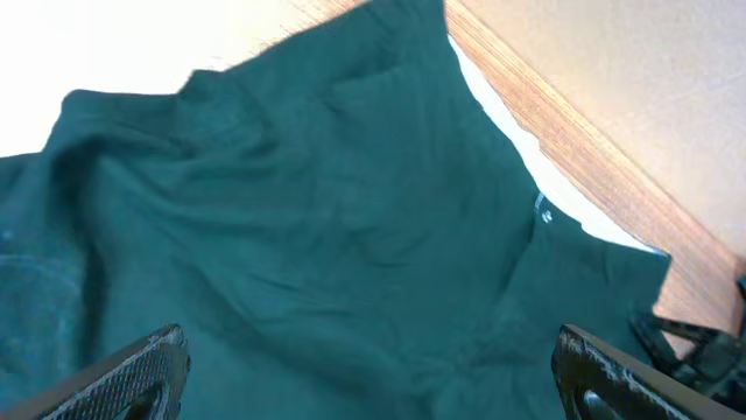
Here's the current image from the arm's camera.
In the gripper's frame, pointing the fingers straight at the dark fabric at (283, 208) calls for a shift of 6.4 cm to the left and 4.5 cm down.
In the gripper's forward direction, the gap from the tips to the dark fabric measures 17.3 cm.
